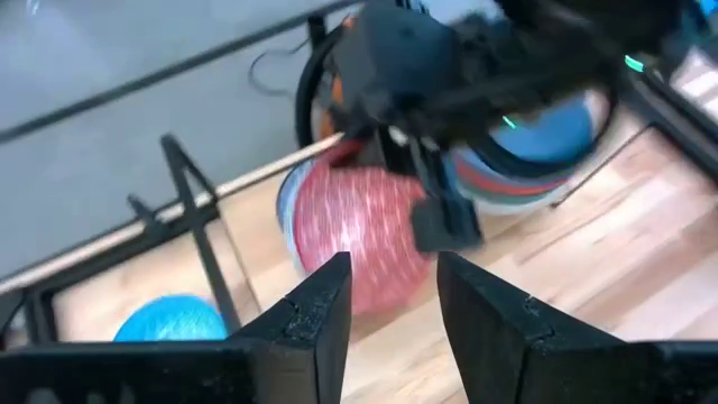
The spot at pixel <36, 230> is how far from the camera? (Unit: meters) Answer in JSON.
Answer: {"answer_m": 1.413}
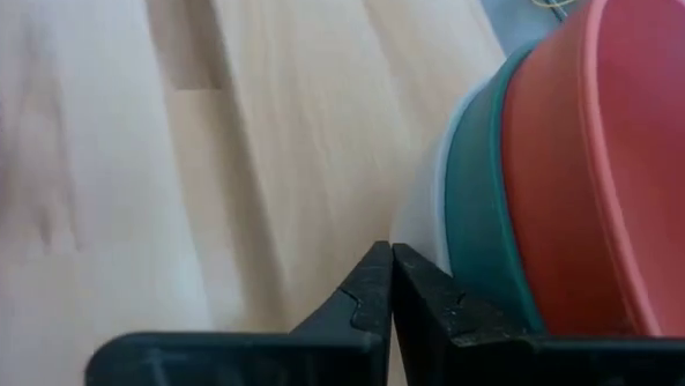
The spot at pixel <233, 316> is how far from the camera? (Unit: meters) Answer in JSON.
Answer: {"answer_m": 0.181}
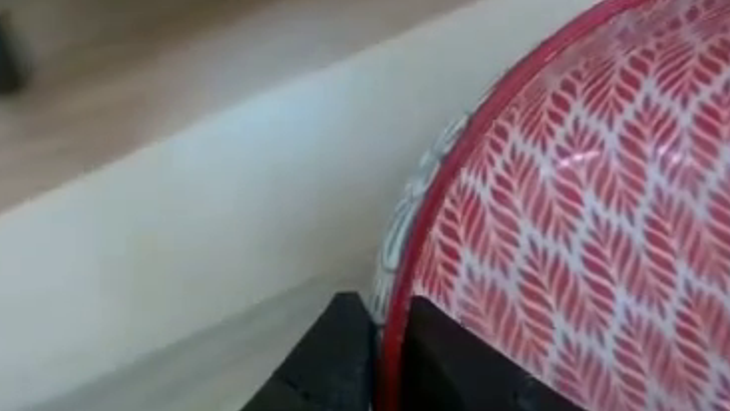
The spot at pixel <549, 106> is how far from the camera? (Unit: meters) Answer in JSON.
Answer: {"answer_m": 0.119}
